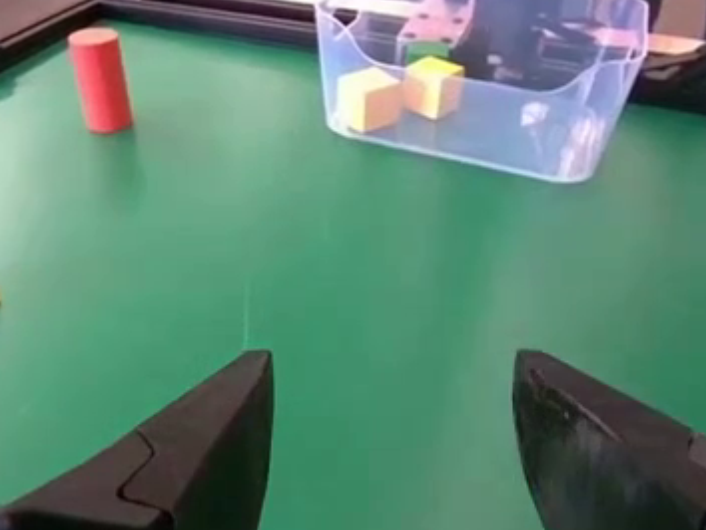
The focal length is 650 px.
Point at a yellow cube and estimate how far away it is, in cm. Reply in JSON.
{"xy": [431, 82], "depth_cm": 38.2}
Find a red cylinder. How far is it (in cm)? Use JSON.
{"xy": [94, 42], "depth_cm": 39.5}
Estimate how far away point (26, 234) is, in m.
0.340
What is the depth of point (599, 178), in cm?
39.9
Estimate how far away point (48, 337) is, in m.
0.282
